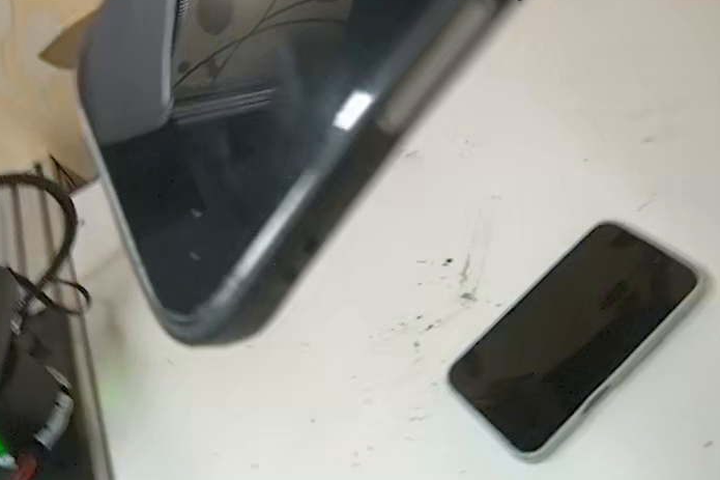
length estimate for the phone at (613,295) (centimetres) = 15
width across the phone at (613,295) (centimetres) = 7
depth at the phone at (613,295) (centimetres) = 41
